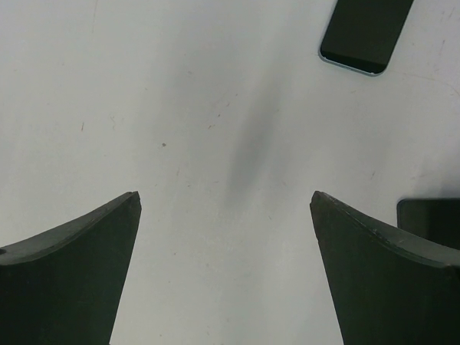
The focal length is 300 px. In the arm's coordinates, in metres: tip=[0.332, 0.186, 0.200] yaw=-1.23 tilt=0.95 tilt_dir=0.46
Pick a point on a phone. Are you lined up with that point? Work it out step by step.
Phone: pixel (372, 7)
Going straight down, the gripper lands at: (253, 186)
Offset right in the picture ≈ 0.124 m
Offset up in the picture ≈ 0.181 m
Picture right, in the arm's axes = (cos(yaw), sin(yaw)) = (cos(-1.23), sin(-1.23)) = (0.334, -0.942)
Picture up, in the arm's axes = (-sin(yaw), cos(yaw)) = (0.942, 0.334)
Move = offset right · picture right + offset up · picture up = 0.124 · (0.334, -0.942) + 0.181 · (0.942, 0.334) = (0.212, -0.056) m
Target = tip + move = (0.332, 0.186) + (0.212, -0.056) = (0.544, 0.130) m
Length of the move = √(0.212² + (-0.056)²) = 0.219 m
Lined up (within 0.02 m)? 0.219 ≥ 0.02, so no
